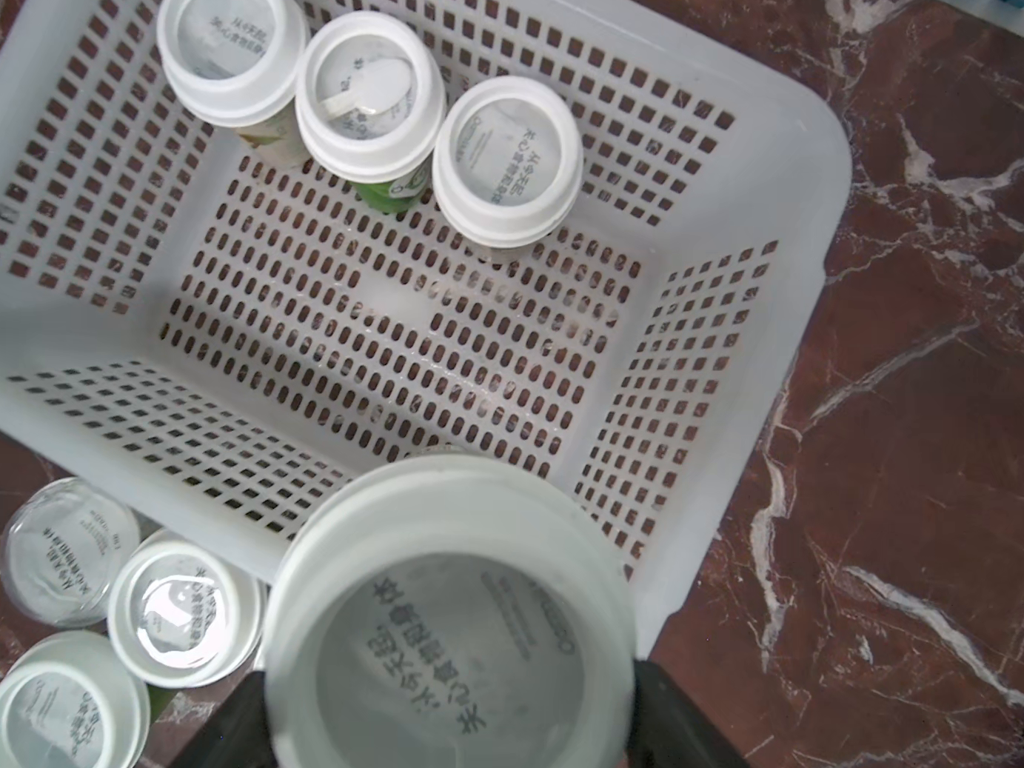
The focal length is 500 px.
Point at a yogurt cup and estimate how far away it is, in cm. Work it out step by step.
Position in the image: (234, 34)
Opposite edges: (164, 66), (295, 65)
Apparent size = √((295 − 164)² + (66 − 65)²) = 131 px
Actual size ≈ 6.1 cm
Depth = focal length × actual size ÷ apparent size = 500 × 6.1 ÷ 131 = 23.3 cm
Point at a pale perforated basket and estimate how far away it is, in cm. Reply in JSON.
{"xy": [224, 337], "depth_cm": 31.4}
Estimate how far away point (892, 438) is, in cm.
29.8
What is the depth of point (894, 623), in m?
0.293
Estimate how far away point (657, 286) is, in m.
0.295
